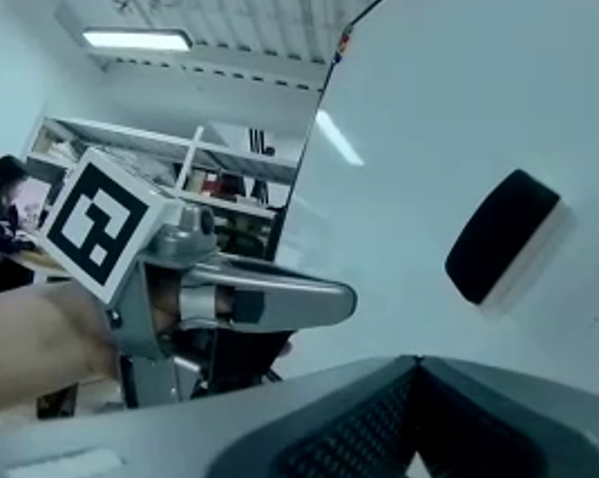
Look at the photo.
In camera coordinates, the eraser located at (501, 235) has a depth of 23.2 centimetres.
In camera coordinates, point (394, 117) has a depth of 48.9 centimetres.
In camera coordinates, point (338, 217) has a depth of 56.1 centimetres.
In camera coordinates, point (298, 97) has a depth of 340.9 centimetres.
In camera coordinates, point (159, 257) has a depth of 19.9 centimetres.
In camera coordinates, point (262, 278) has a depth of 20.9 centimetres.
